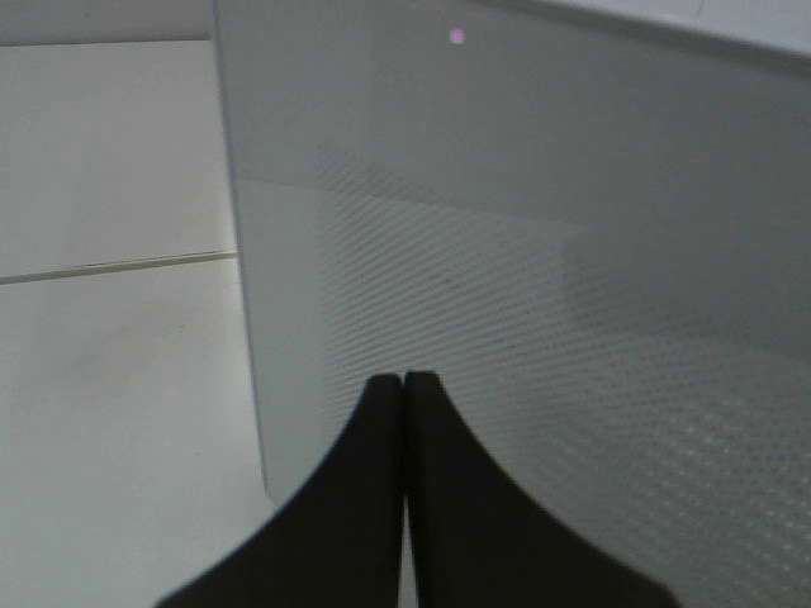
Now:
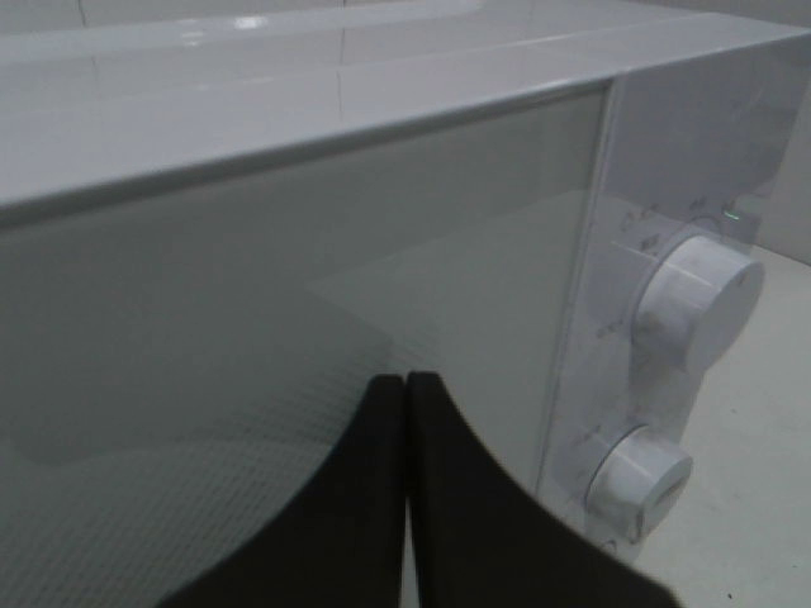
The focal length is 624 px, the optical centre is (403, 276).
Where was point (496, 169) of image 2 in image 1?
out of view
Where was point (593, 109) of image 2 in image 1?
out of view
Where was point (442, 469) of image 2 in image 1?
on the gripper
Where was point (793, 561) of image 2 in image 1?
out of view
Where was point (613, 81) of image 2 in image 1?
out of view
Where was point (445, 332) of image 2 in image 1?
out of view
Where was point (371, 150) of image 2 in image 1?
out of view
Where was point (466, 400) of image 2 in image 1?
out of view
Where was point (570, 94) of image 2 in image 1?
out of view
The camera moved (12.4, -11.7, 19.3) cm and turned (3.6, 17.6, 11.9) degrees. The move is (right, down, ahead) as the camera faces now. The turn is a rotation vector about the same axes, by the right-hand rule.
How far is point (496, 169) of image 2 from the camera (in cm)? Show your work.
In image 1: out of view, so can't triangulate
Estimated depth ≈ 11.9 cm
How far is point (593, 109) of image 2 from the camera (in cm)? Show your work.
In image 1: out of view, so can't triangulate
Estimated depth ≈ 13.0 cm
